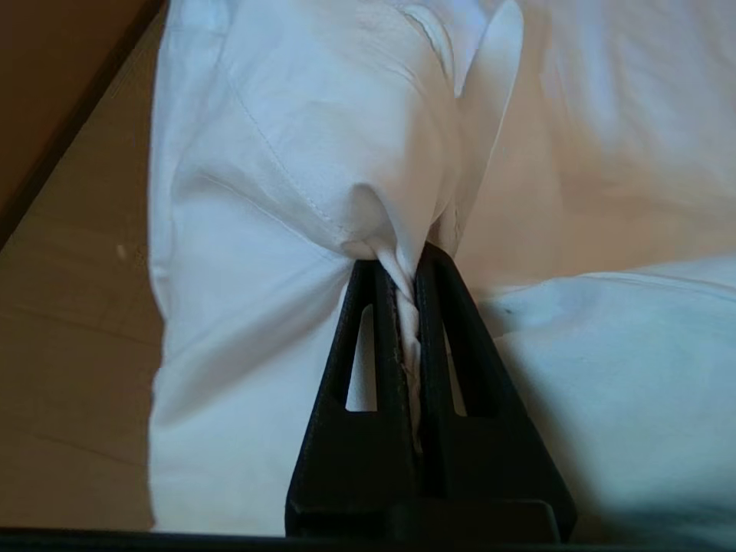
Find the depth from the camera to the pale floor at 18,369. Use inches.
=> I'd estimate 34.2 inches.
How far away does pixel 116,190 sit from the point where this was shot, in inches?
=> It's 40.5 inches away.
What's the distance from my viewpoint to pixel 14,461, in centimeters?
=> The depth is 80.6 centimeters.
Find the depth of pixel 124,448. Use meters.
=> 0.821 meters from the camera.
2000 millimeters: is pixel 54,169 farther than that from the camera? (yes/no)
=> no
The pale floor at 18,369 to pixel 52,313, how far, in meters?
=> About 0.111 meters.
